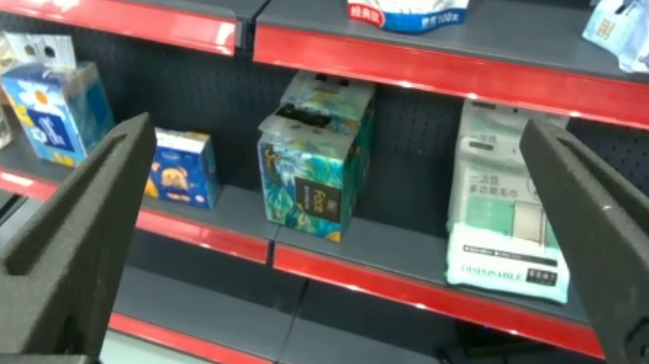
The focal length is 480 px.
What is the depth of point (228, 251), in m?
0.771
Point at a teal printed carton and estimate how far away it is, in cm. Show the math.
Location: (59, 99)
Endpoints: (23, 126), (102, 88)
Span in pixels = √((102 - 23)² + (126 - 88)²) = 88 px
Physical span ≈ 14.6 cm
Distance = focal length · physical span / span in pixels = 480 · 14.6 / 88 = 79.6 cm
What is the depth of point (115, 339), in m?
1.040
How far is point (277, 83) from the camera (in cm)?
86.4
